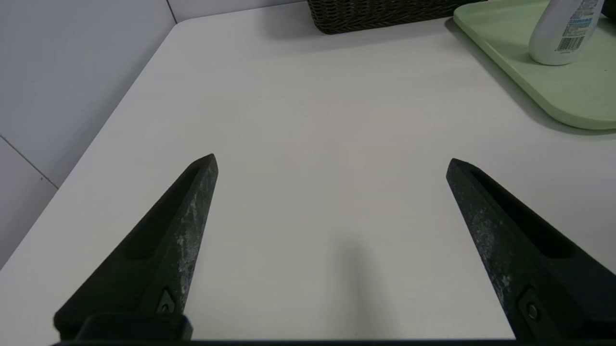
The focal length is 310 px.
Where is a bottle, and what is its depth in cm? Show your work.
Position in the image: (562, 31)
Edge pixels: (541, 16), (589, 40)
Size in the image = √((589 − 541)² + (40 − 16)²) = 54 px
Real size ≈ 4.7 cm
Depth = focal length × real size / size in the image = 310 × 4.7 / 54 = 27.0 cm
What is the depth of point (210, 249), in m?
0.210
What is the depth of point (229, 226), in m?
0.221
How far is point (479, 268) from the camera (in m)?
0.175
